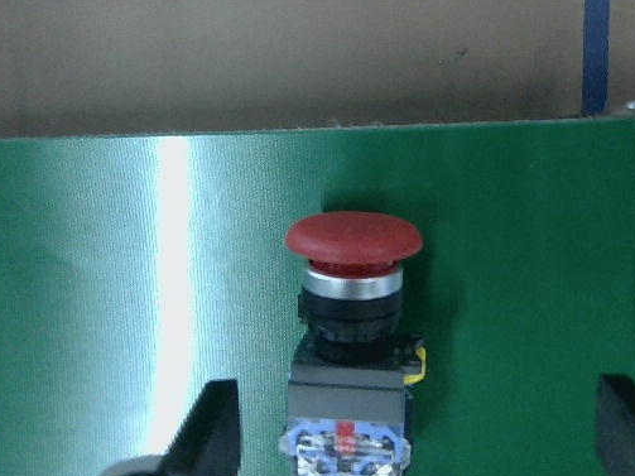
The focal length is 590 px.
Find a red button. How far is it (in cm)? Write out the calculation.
Location: (350, 243)
Edge pixels: (285, 243), (421, 243)
Apparent size = 421 - 285 = 136 px
True size ~ 4.1 cm
Depth = focal length * true size / apparent size = 590 * 4.1 / 136 = 17.8 cm
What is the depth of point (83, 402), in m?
0.204
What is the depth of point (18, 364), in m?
0.206
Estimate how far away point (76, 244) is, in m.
0.201
